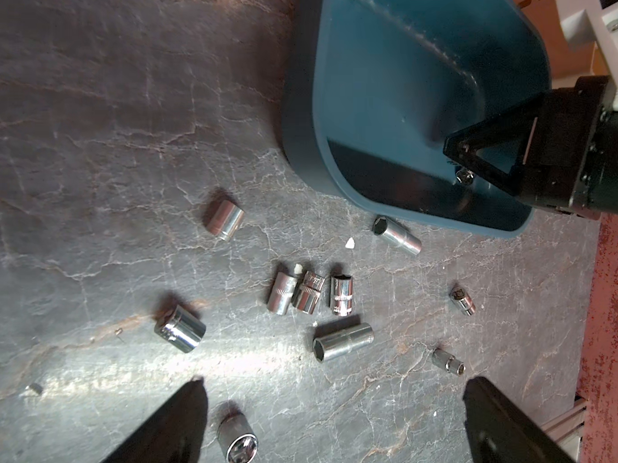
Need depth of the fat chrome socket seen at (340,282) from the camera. 22.3 cm.
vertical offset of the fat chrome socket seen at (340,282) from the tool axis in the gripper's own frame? 5.0 cm down.
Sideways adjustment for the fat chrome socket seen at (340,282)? 0.4 cm to the right.
